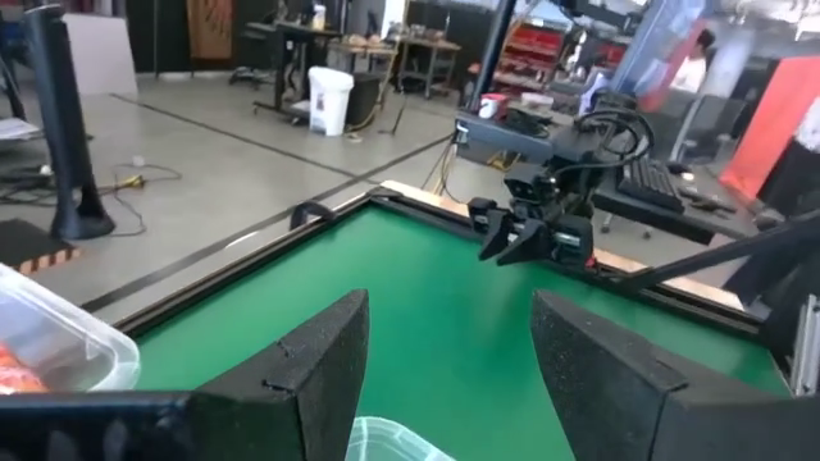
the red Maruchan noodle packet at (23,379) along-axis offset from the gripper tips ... 7 centimeters
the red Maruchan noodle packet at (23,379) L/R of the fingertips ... left
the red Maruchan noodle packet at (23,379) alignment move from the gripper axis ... left by 21 centimeters and down by 9 centimeters
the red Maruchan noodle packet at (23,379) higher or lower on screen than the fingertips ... lower
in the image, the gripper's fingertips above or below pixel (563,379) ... above
